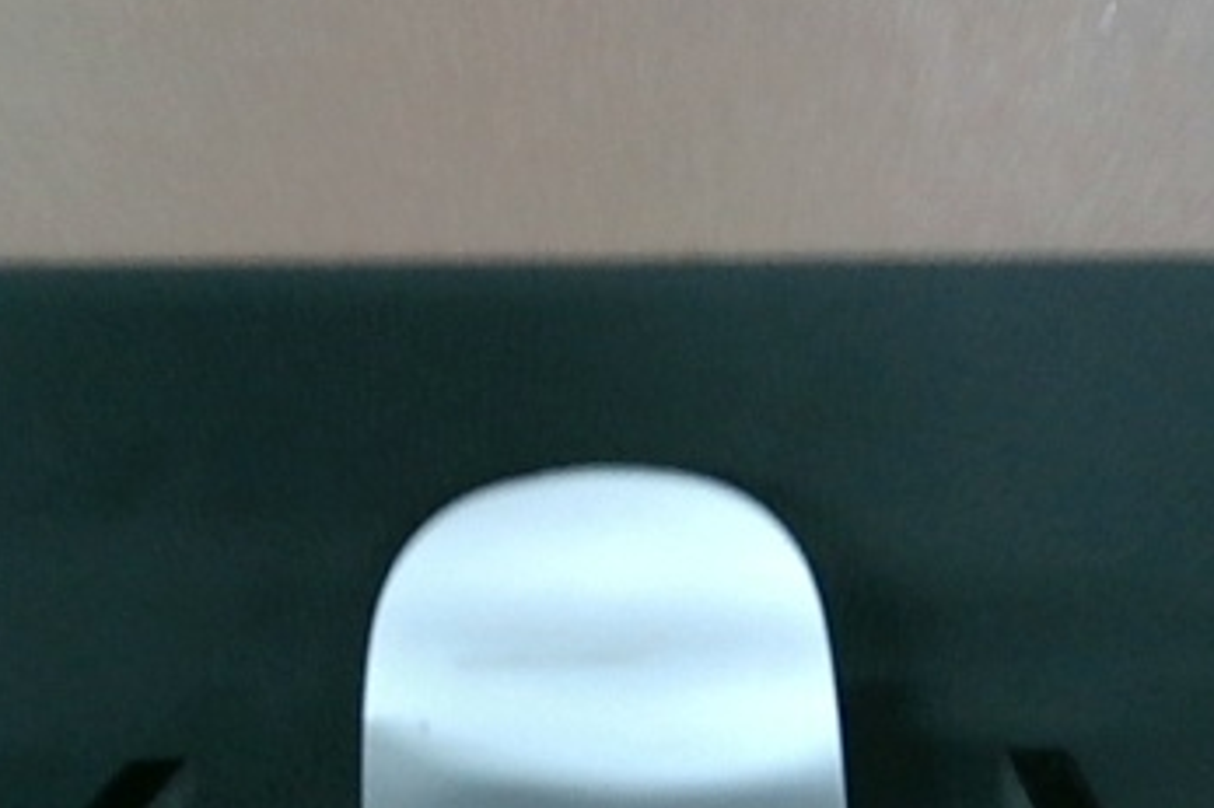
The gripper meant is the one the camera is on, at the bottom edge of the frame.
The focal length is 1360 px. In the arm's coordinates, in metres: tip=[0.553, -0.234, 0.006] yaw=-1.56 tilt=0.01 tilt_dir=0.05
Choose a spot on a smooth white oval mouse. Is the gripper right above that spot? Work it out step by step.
Smooth white oval mouse: pixel (603, 778)
Spot straight below the gripper: (608, 779)
Offset right in the picture ≈ -0.001 m
Offset up in the picture ≈ 0.000 m
Picture right, in the arm's axes = (cos(yaw), sin(yaw)) = (cos(-1.56), sin(-1.56)) = (0.011, -1.000)
Picture up, in the arm's axes = (-sin(yaw), cos(yaw)) = (1.000, 0.011)
Move = offset right · picture right + offset up · picture up = -0.001 · (0.011, -1.000) + 0.000 · (1.000, 0.011) = (0.000, 0.001) m
Target = tip + move = (0.553, -0.234) + (0.000, 0.001) = (0.553, -0.233) m
Distance to move = √(0.000² + 0.001²) = 0.001 m
Lined up (within 0.02 m)? 0.001 < 0.02, so yes
